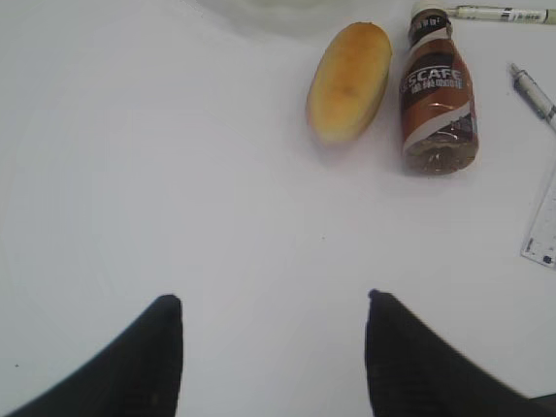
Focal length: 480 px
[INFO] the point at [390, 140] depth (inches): 16.6
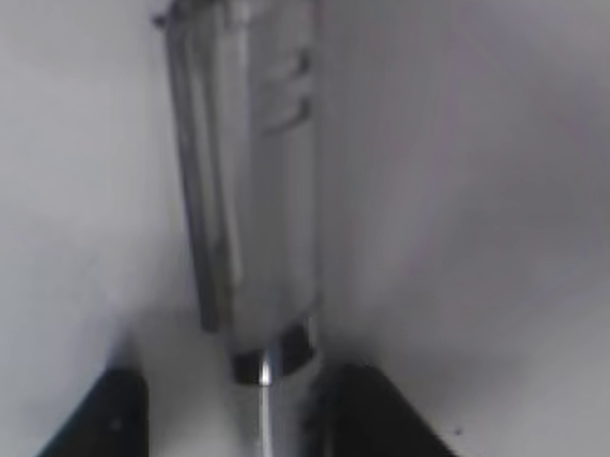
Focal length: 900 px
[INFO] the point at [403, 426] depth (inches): 4.0
